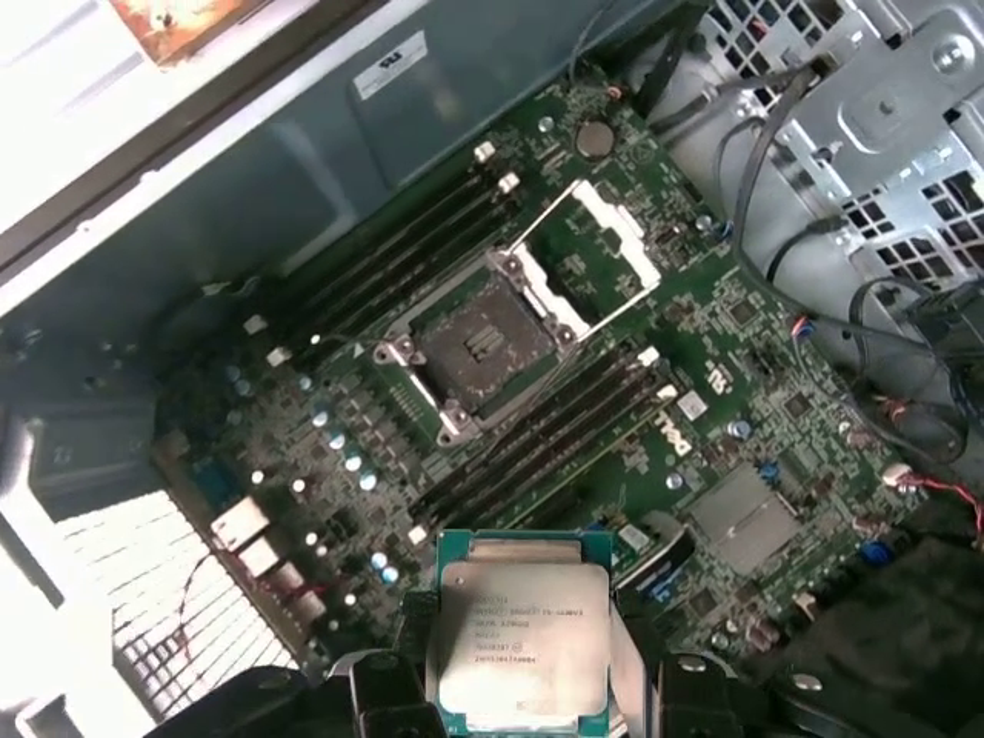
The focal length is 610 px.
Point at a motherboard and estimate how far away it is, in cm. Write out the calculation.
Position in the image: (538, 346)
Opposite edges: (308, 615), (760, 294)
Span in the image = sqrt((760 - 308)^2 + (615 - 294)^2) = 554 px
Physical span: about 29.1 cm
Distance = focal length * physical span / span in the image = 610 * 29.1 / 554 = 32.0 cm
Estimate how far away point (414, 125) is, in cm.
27.2
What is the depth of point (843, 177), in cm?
25.0
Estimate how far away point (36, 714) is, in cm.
29.3
